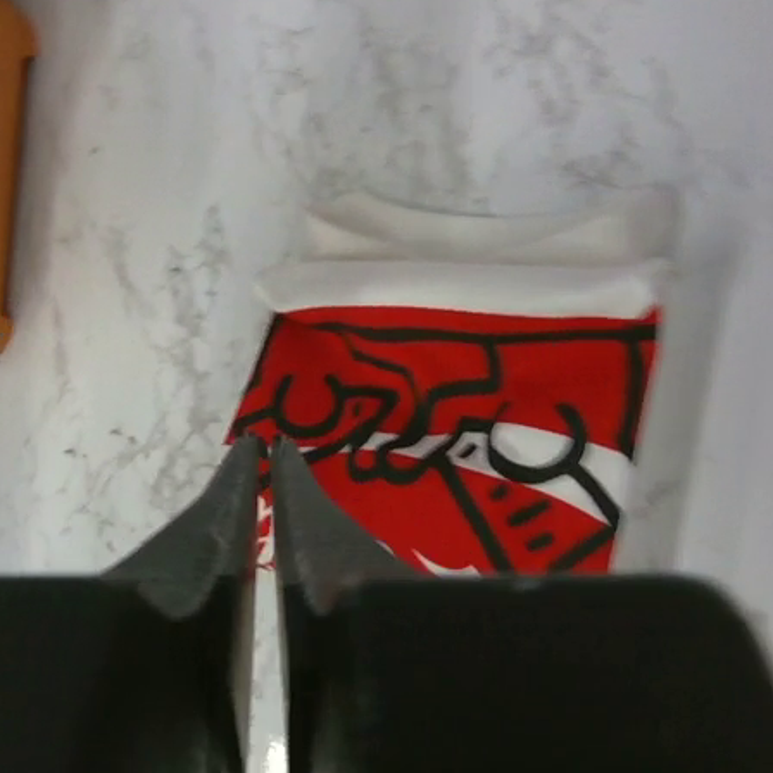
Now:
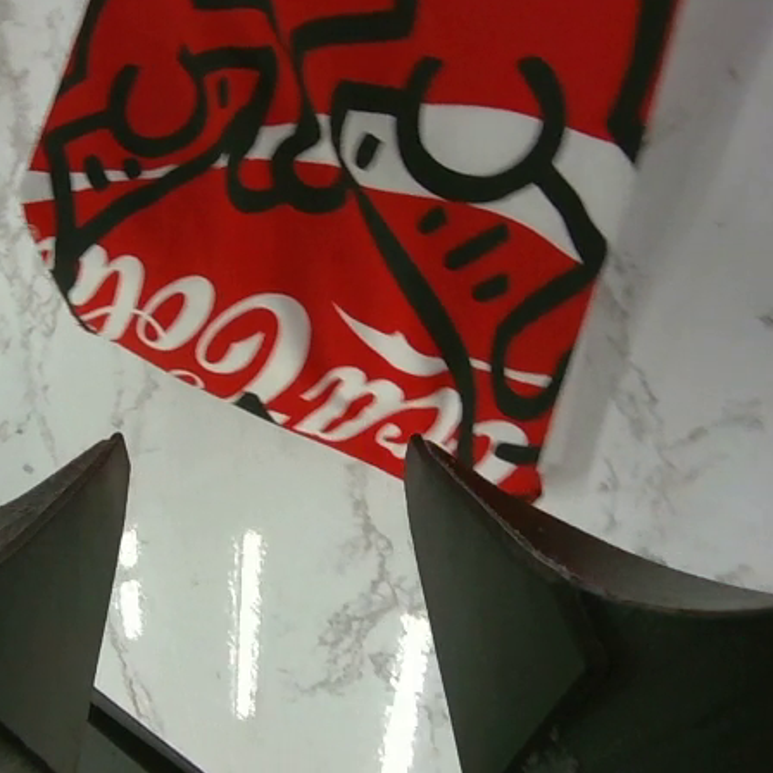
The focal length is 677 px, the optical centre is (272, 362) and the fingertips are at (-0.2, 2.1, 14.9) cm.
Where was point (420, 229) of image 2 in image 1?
[491, 498]
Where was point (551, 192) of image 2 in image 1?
[579, 478]
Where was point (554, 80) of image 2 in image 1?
[579, 416]
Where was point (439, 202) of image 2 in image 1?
[504, 482]
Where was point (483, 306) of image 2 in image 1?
[534, 554]
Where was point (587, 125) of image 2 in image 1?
[601, 440]
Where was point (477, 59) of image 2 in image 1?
[533, 403]
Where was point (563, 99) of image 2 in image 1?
[585, 426]
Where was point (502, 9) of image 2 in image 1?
[550, 378]
